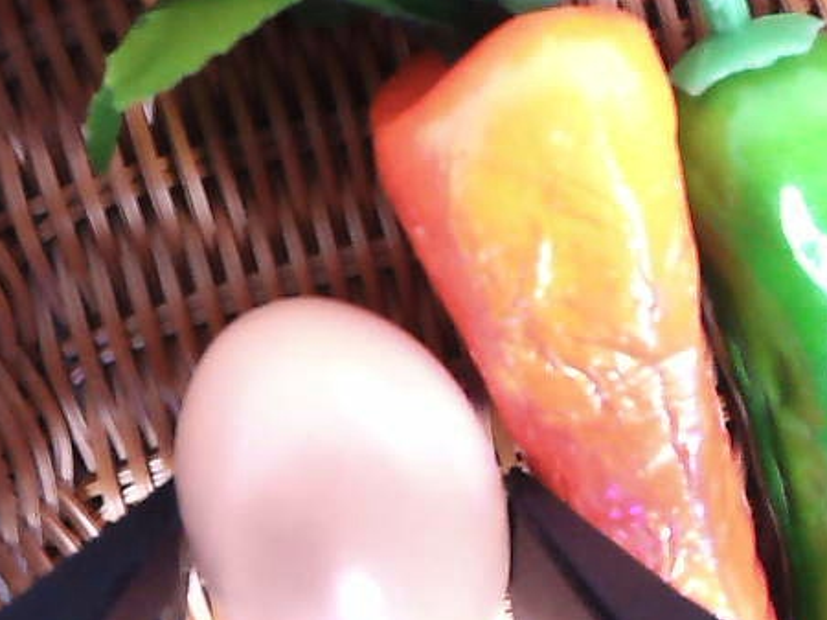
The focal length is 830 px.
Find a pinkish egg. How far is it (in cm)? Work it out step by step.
Position in the image: (342, 501)
Edges: (195, 553), (491, 454)
Size in pixels = sqrt((491 - 195)^2 + (553 - 454)^2) = 312 px
True size: about 3.9 cm
Depth = focal length * true size / size in pixels = 830 * 3.9 / 312 = 10.4 cm
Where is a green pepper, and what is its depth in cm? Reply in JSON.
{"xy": [824, 332], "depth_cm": 11.3}
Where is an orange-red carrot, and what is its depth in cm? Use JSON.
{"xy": [577, 311], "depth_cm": 10.4}
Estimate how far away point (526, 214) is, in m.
0.099
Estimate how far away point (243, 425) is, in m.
0.101
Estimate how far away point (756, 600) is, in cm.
12.6
